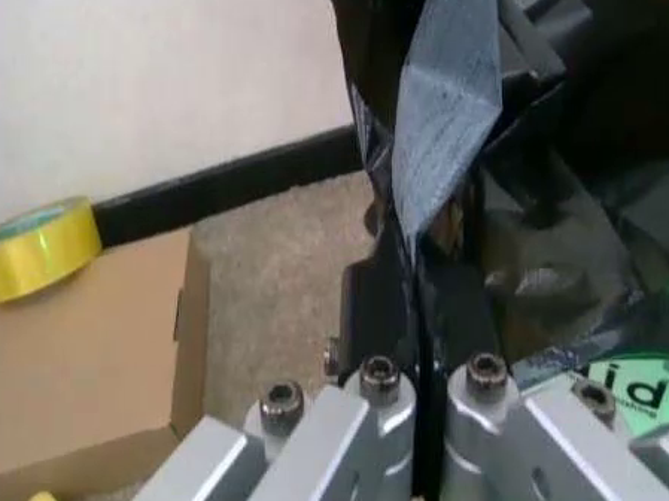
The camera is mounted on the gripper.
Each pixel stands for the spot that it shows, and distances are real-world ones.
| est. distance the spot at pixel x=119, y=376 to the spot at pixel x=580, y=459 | 44.4 cm |
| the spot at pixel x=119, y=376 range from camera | 44.2 cm |
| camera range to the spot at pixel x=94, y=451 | 41.1 cm |
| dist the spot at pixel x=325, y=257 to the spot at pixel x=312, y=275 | 2.3 cm |
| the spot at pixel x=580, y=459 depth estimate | 6.4 cm |
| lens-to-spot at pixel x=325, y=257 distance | 55.7 cm |
